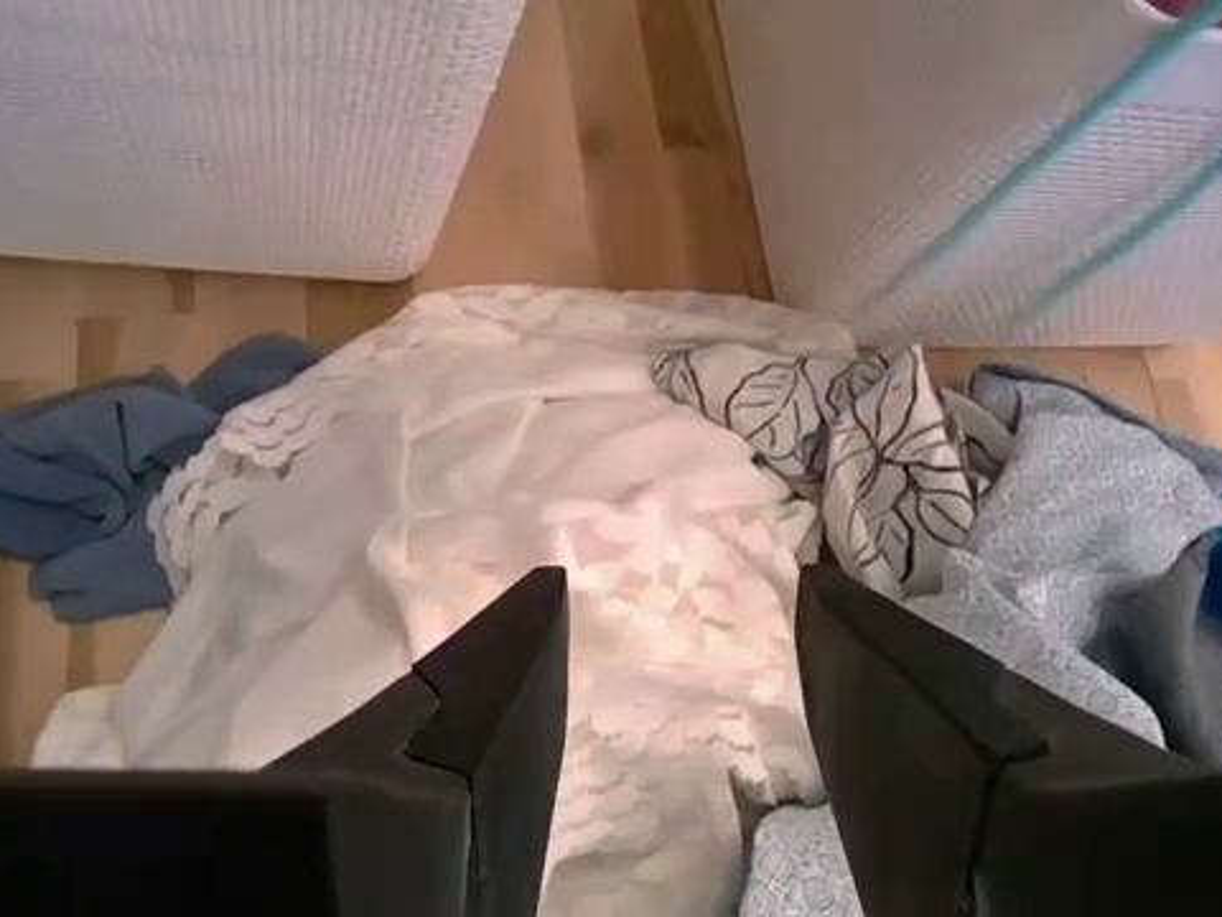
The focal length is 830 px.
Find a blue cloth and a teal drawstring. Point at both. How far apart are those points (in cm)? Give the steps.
Blue cloth: at (36, 475), depth ~ 29.3 cm
Teal drawstring: at (981, 212), depth ~ 27.7 cm
Gap in the image plane ~ 34.2 cm
Depth gap = 29.3 - 27.7 = 1.6 cm
Distance = sqrt(gap in the image plane**2 + depth gap**2) = sqrt(34.2**2 + 1.6**2) = 34.2 cm
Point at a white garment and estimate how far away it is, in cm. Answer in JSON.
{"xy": [477, 449], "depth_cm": 30.6}
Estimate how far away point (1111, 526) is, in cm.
31.2
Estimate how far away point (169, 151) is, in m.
0.259
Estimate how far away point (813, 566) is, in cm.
11.2
